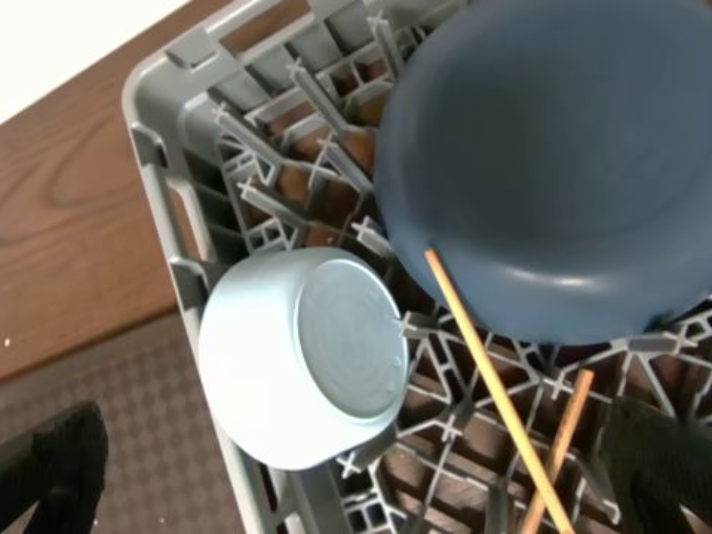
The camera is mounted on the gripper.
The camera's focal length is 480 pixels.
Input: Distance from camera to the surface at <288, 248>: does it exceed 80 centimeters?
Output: no
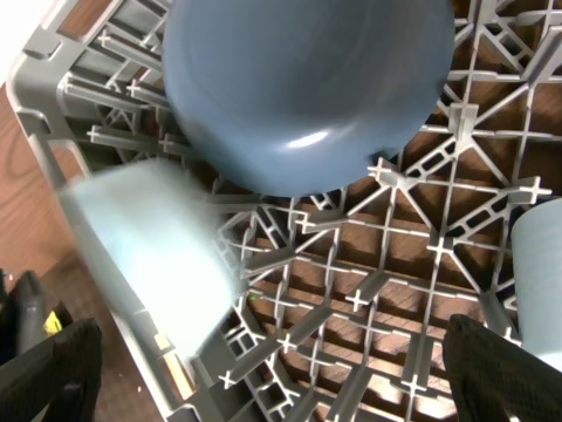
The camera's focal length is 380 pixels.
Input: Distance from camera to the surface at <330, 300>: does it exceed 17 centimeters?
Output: yes
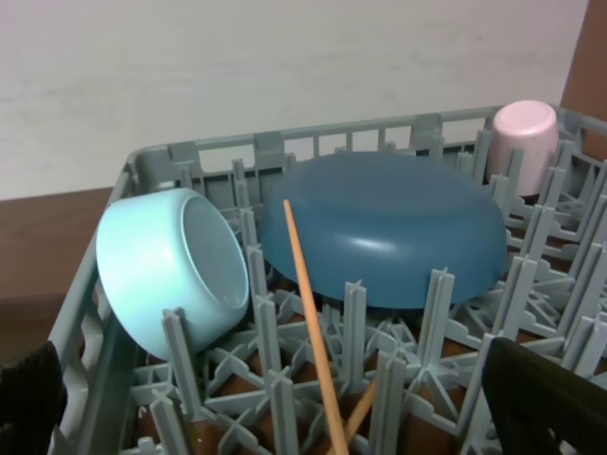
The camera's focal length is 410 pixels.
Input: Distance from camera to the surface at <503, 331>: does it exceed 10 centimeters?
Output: yes
